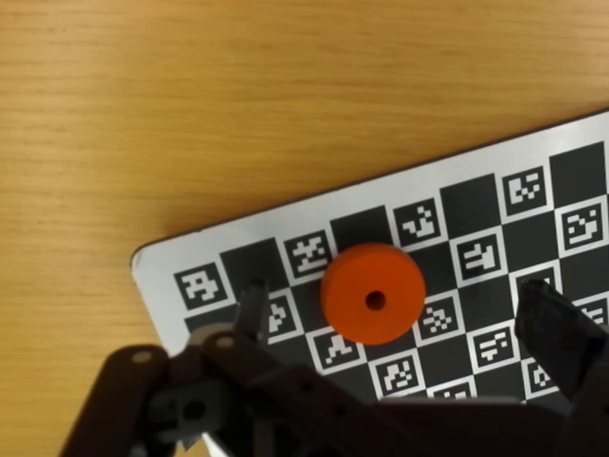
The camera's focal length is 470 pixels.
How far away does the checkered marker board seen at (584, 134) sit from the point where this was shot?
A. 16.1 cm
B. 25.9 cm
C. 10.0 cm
A
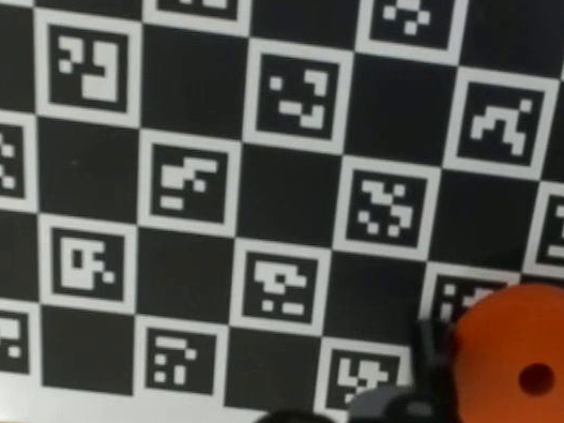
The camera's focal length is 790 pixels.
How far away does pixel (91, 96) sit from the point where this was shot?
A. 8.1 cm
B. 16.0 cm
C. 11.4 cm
B
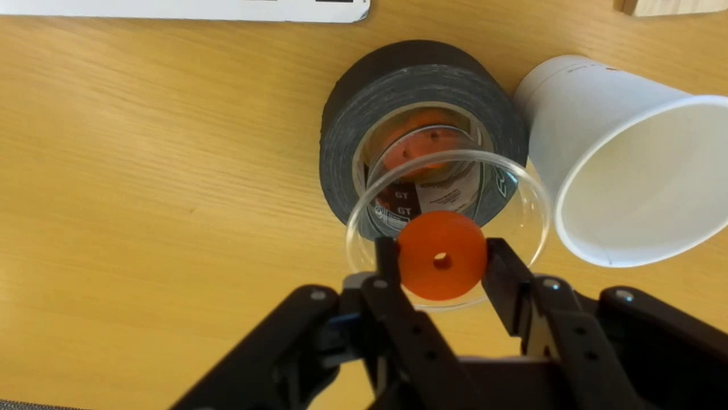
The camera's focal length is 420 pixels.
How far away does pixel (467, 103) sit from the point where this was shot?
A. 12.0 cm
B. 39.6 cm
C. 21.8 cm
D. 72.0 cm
C
